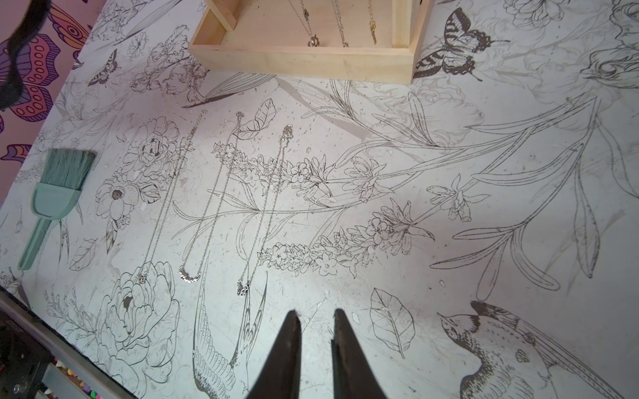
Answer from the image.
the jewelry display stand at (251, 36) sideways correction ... left 9.5 centimeters
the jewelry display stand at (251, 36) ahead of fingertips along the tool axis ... 33.3 centimeters
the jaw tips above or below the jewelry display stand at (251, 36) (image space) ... below
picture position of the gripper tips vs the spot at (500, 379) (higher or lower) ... higher
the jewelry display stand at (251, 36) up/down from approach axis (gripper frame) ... up 13.6 centimeters
